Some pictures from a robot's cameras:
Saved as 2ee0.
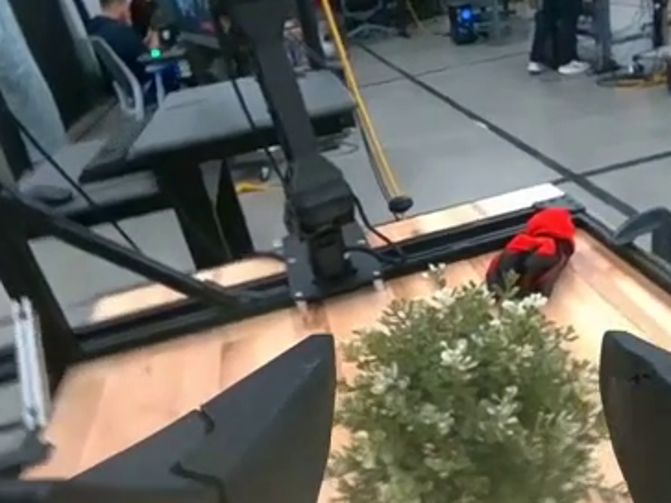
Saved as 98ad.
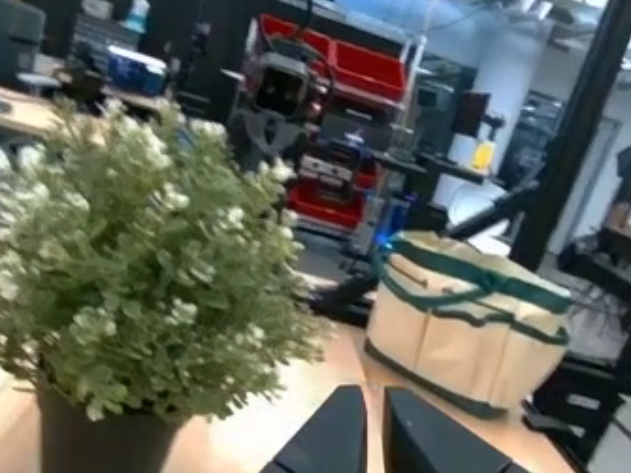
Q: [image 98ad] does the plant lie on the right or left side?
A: left
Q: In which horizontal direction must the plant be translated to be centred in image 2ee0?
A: left
